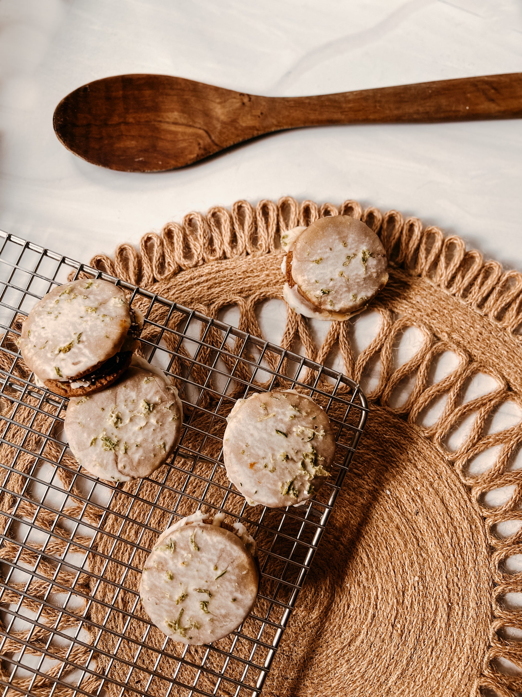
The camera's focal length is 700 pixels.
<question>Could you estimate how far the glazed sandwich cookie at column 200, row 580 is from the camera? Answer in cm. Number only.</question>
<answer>27.0</answer>
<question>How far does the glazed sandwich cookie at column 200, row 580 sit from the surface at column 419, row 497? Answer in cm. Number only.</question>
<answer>10.2</answer>
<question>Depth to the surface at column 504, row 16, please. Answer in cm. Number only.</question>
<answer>32.4</answer>
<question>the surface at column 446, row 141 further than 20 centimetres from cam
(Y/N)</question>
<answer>Y</answer>
